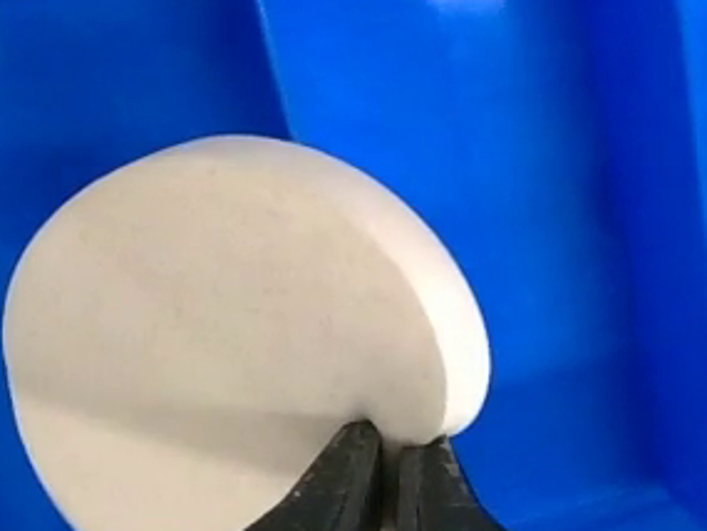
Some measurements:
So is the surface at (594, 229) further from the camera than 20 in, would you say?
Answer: no
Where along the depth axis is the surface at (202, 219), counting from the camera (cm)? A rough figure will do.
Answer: 14 cm
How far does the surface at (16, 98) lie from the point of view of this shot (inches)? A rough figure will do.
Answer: 10 in
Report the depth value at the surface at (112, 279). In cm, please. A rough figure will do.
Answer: 15 cm
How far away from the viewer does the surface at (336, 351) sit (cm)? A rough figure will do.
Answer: 14 cm
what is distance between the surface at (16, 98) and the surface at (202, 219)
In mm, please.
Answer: 120 mm
